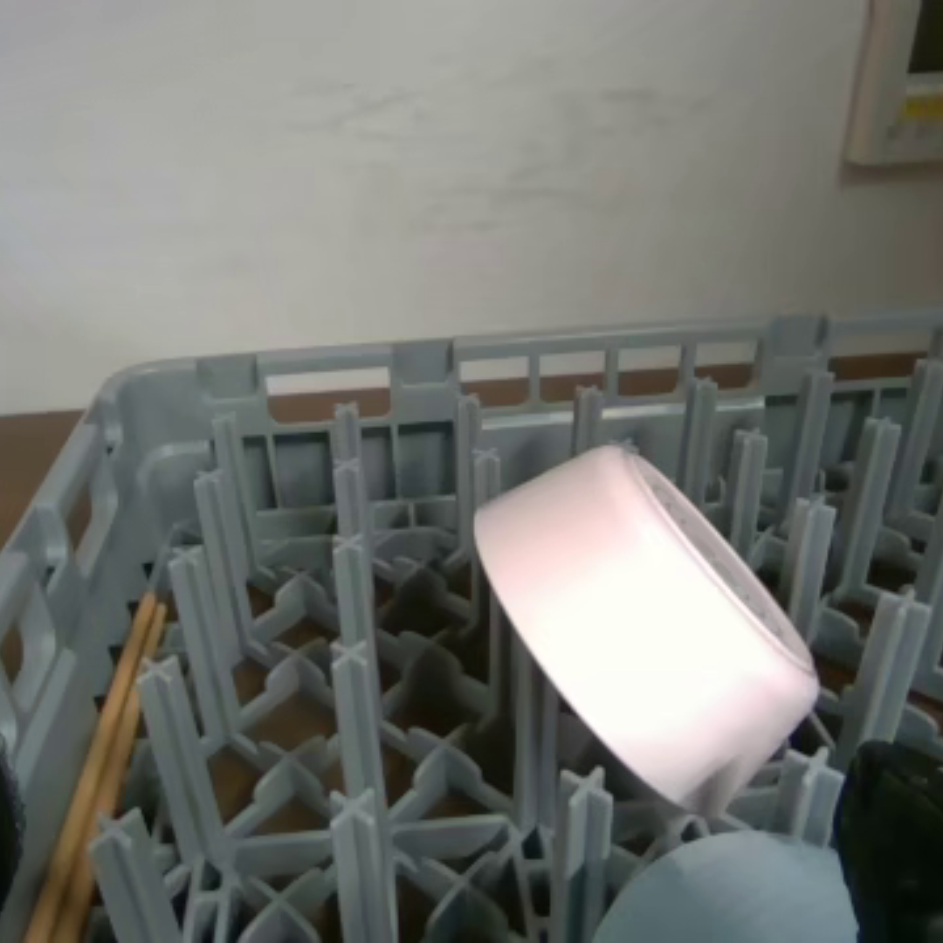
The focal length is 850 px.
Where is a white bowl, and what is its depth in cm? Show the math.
Position in the image: (661, 637)
Edge pixels: (527, 485), (765, 758)
Apparent size = √((765 − 527)² + (758 − 485)²) = 362 px
Physical size ≈ 9.9 cm
Depth = focal length × physical size / apparent size = 850 × 9.9 / 362 = 23.2 cm
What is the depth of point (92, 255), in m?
0.577
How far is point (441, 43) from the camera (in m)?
0.531
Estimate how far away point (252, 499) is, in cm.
43.9
